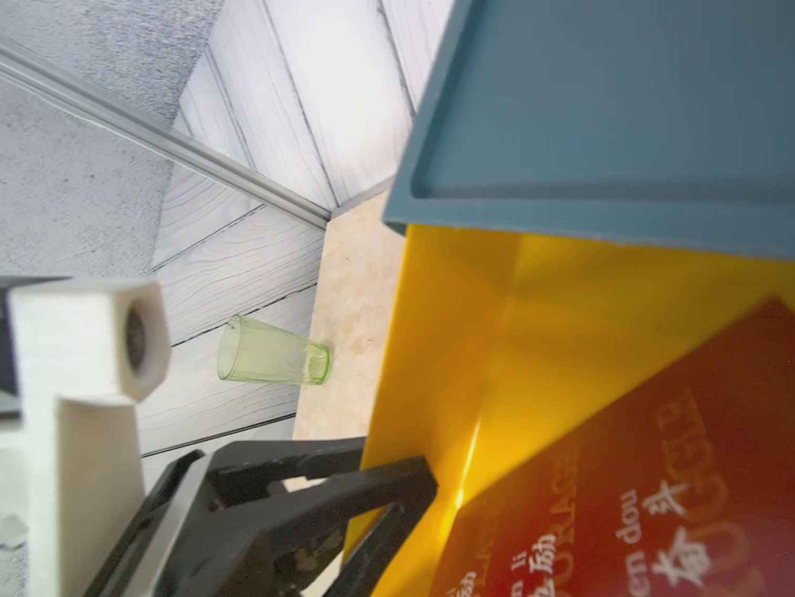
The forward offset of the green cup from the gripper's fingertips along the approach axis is 33.1 cm.
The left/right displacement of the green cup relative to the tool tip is 21.4 cm left.
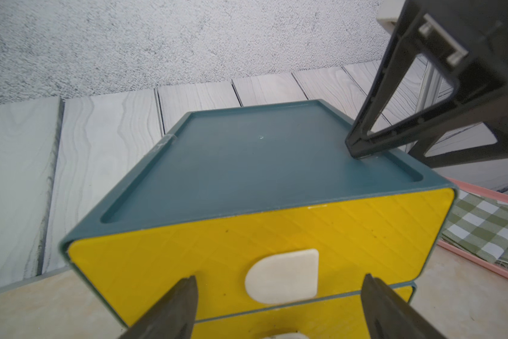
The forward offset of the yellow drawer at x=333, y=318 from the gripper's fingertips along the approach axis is 1.9 cm.
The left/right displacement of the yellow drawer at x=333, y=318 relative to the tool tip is 4.2 cm right.
